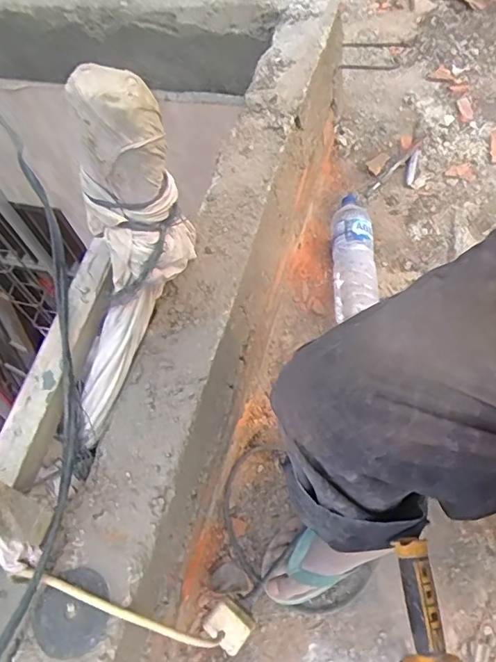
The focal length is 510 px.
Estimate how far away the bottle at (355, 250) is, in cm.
105.1
